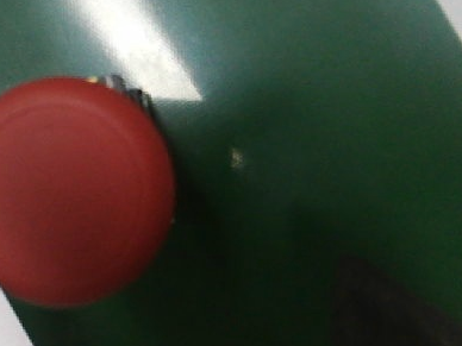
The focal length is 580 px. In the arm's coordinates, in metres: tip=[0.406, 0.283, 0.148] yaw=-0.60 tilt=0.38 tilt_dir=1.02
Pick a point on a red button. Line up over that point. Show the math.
Red button: pixel (62, 184)
Where the gripper would land: (162, 262)
Offset right in the image ≈ -0.015 m
Offset up in the image ≈ 0.026 m
Image right, in the arm's axes = (cos(yaw), sin(yaw)) = (cos(-0.60), sin(-0.60)) = (0.825, -0.565)
Image up, in the arm's axes = (-sin(yaw), cos(yaw)) = (0.565, 0.825)
Move = offset right · image right + offset up · image up = -0.015 · (0.825, -0.565) + 0.026 · (0.565, 0.825) = (0.002, 0.030) m
New position = tip + move = (0.406, 0.283) + (0.002, 0.030) = (0.408, 0.313) m
Distance to move = √(0.002² + 0.030²) = 0.030 m
Already lined up (within 0.02 m)? 0.030 ≥ 0.02, so no
